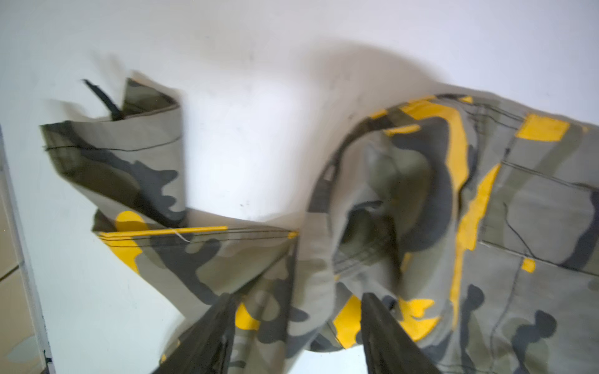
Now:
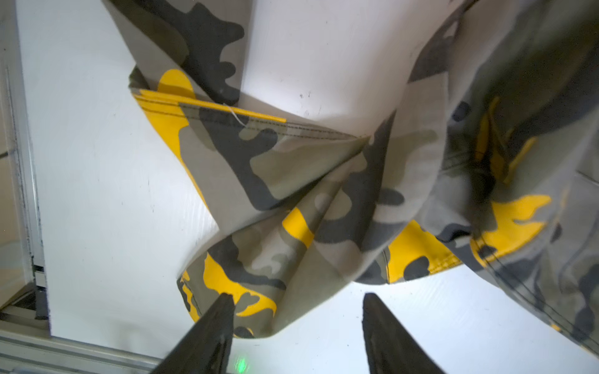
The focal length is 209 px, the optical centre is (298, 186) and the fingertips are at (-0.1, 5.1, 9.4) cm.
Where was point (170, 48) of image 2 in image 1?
[121, 195]
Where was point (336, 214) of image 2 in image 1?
[269, 316]
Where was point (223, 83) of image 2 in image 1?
[168, 210]
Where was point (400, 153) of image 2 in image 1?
[301, 277]
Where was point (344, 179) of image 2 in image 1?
[276, 282]
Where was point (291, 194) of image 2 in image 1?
[237, 290]
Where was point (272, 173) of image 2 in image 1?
[216, 278]
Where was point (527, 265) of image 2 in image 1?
[435, 349]
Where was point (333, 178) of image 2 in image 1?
[269, 277]
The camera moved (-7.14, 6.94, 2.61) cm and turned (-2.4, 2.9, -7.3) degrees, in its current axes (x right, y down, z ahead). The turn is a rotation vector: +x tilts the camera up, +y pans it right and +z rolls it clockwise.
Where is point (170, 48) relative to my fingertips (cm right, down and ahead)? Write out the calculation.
In image 1: (121, 195)
Lens distortion: small, but non-square pixels can throw off triangulation
Depth by eye ≈ 15.0 cm
Right of the camera ≈ -9.2 cm
Down from the camera ≈ -9.3 cm
Offset = (right, down, depth) - fingertips = (-9.2, -9.3, 15.0) - (-0.1, 5.1, 9.4) = (-9.1, -14.4, 5.6) cm
Between the fingers? no
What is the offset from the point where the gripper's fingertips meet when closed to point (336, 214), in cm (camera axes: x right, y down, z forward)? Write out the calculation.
In image 1: (269, 316)
Lens distortion: small
Without the rotation = (269, 316) rotated by (2.4, -2.9, 7.3) degrees = (243, 300)
Parallax in x = 243 - 336 = -93 px
Pixels from centre = 243 - 298 = -55 px
Depth = (focal length × move right - pixels from centre × move ahead) / parallax = (209 × (-7.14) - (-55) × 2.61) / (-93) = (-1492.26 - (-143.55)) / (-93) = -1348.71 / (-93) = 14.5 cm
Right of the camera = (x - centre x) × depth / focal length = (336 - 298) × 14.5 / 209 = 2.6 cm
Down from the camera = (y - centre y) × depth / focal length = (214 - 186) × 14.5 / 209 = 1.9 cm
Offset = (right, down, depth) - fingertips = (2.6, 1.9, 14.5) - (-0.1, 5.1, 9.4) = (2.7, -3.2, 5.1) cm
Between the fingers? no
